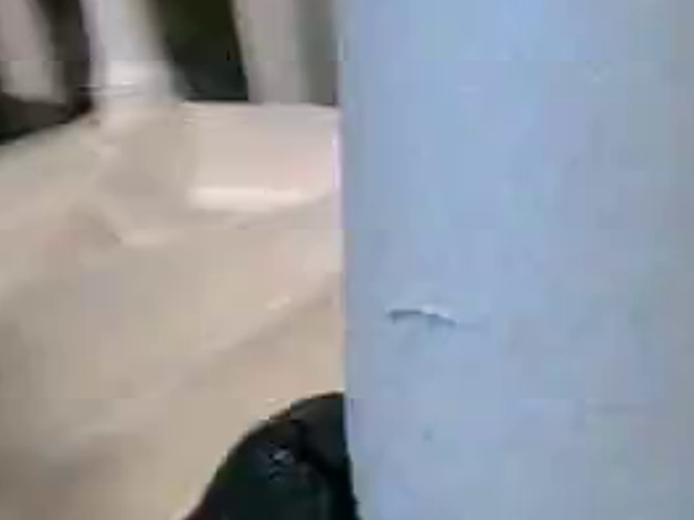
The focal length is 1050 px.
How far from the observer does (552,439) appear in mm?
67

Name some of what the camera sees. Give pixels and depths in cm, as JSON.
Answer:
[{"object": "tube", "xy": [608, 315], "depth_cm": 6.5}]

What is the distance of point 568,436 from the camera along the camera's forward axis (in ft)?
0.22

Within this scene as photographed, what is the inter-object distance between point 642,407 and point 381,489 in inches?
0.84

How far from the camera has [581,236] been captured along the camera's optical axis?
0.213ft

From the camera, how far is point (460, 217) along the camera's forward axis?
0.07m

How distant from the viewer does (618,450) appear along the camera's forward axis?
6.6cm

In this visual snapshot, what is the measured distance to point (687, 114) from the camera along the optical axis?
0.06 metres

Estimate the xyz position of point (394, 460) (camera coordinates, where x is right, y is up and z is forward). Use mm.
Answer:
(4, -15, 75)

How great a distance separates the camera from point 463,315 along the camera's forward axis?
69 mm

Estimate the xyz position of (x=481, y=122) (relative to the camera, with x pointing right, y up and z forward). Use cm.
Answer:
(0.9, 0.9, 6.7)

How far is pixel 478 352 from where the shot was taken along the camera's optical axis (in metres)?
0.07
